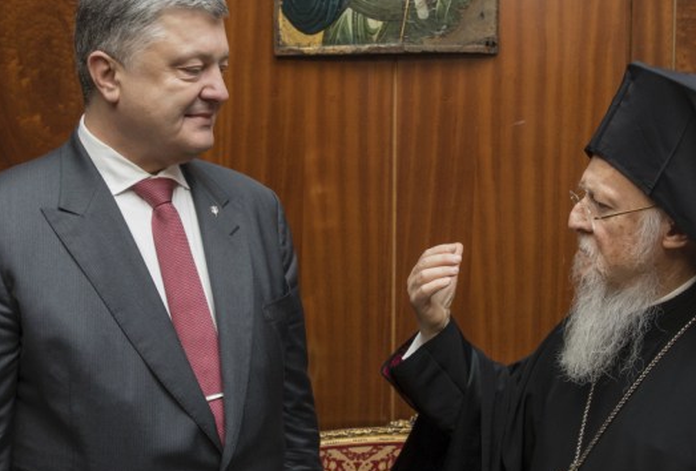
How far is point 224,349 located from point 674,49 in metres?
1.96

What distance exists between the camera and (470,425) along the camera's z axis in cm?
247

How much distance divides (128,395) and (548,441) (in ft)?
3.00

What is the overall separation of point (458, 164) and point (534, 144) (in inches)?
10.4

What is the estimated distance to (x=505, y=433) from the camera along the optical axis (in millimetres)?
2477

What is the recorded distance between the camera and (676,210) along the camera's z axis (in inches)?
80.4

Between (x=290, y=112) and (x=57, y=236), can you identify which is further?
(x=290, y=112)

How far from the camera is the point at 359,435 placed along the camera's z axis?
10.6 ft

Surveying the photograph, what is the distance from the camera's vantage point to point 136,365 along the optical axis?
214 cm

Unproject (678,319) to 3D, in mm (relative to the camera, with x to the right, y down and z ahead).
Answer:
(689, 176, 2190)

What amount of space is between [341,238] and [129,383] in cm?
165

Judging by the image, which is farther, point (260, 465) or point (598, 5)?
point (598, 5)

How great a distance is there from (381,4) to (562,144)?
0.76 meters

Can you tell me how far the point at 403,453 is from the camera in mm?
2595

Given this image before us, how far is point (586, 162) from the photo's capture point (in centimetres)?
355

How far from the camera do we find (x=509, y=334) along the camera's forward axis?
3650 millimetres

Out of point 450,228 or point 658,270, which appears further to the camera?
point 450,228

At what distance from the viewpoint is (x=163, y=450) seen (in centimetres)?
214

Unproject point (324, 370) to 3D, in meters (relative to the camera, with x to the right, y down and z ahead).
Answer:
(-0.08, 0.48, 3.75)

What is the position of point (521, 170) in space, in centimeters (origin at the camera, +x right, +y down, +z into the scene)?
(59, -22, 359)

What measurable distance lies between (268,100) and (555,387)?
169 centimetres
